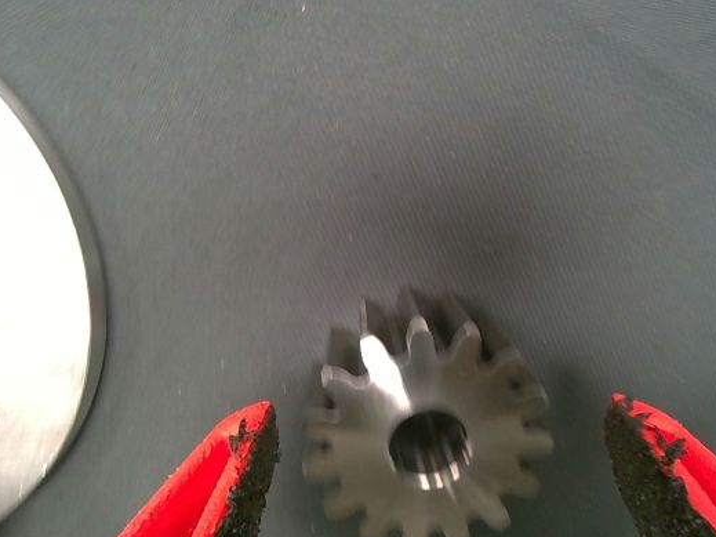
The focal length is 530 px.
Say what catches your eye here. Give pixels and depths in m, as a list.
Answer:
- larger gear [425, 438]: 0.101 m

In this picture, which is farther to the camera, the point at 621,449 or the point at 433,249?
the point at 433,249

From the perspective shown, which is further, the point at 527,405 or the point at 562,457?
the point at 562,457

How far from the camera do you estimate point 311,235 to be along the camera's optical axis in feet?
0.41

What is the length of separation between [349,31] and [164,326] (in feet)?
0.26

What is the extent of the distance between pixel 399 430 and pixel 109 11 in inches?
4.03

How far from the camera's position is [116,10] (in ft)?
0.37

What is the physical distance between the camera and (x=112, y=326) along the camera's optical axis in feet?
0.42

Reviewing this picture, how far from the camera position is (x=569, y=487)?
0.451ft

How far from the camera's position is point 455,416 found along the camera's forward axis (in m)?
0.10

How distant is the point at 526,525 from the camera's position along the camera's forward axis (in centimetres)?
14.0

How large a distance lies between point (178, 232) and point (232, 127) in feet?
0.09

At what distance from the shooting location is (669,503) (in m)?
0.07

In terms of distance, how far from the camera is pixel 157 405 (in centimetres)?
13.4

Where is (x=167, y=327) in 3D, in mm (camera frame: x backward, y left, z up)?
(-129, 45, -14)

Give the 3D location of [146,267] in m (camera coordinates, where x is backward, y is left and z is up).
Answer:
(-0.126, 0.048, 0.000)

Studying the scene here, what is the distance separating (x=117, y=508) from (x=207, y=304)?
6.1 centimetres
